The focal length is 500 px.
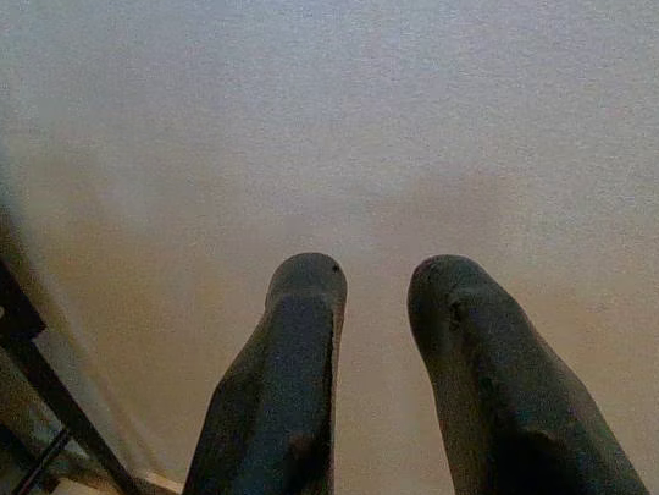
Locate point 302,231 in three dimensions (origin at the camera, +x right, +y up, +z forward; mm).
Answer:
(-18, 11, 328)

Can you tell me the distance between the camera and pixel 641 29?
0.188m

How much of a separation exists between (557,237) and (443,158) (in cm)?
7.4

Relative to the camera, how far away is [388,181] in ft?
0.915

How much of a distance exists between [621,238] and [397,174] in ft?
0.390

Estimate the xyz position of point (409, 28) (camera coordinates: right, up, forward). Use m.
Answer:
(0.037, 0.101, 0.224)

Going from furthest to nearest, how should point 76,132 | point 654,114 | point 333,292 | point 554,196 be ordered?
point 76,132 > point 554,196 > point 654,114 > point 333,292

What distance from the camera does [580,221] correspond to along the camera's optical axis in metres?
0.250

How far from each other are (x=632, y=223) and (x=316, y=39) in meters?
0.180

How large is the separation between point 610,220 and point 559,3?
10.9 centimetres

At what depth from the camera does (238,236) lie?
35.7 centimetres

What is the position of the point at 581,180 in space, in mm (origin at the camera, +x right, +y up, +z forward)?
(122, 33, 237)

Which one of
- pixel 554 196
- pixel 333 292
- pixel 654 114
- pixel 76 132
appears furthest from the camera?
pixel 76 132

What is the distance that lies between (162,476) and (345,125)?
73.9cm

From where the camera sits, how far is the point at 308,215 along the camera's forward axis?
1.044ft

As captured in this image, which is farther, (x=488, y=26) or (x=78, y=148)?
(x=78, y=148)

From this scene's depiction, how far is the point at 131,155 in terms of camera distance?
0.347m

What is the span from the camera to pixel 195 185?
1.119ft

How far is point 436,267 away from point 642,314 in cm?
23.3

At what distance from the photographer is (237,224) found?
35.0cm

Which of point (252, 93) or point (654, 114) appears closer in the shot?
point (654, 114)

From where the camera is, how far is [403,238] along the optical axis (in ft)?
0.983

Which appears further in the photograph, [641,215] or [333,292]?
[641,215]
